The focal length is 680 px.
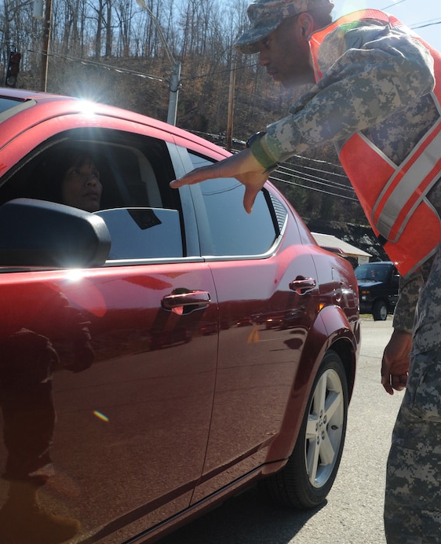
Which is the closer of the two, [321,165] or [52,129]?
[52,129]

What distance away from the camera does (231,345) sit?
254cm

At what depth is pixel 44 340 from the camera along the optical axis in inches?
67.6

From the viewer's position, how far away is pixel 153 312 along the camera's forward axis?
214 cm

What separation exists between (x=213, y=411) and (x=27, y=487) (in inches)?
35.1

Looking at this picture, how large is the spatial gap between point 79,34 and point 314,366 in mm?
67715

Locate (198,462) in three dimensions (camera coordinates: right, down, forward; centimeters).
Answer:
(-8, 68, 242)

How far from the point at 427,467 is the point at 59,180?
1.71m

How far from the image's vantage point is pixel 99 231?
1.59 meters

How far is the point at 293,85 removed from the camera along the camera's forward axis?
1961 mm

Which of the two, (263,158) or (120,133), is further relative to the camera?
(120,133)

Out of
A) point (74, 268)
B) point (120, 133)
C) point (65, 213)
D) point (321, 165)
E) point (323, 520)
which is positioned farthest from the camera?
point (321, 165)

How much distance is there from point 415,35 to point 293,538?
237cm

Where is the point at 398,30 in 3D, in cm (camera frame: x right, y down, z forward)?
(44, -60, 169)

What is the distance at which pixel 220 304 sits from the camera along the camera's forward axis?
2.53 m

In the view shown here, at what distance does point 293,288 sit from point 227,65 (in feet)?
213

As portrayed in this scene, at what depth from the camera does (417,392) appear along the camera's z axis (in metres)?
1.68

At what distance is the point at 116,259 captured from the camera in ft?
7.14

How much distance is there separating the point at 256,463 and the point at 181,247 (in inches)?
40.6

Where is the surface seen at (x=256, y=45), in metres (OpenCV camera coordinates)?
(0.10, -0.62, 1.85)

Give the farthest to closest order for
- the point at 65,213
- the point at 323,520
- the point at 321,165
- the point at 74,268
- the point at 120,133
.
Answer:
the point at 321,165
the point at 323,520
the point at 120,133
the point at 74,268
the point at 65,213

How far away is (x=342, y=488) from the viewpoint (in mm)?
3871

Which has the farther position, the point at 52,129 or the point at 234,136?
the point at 234,136
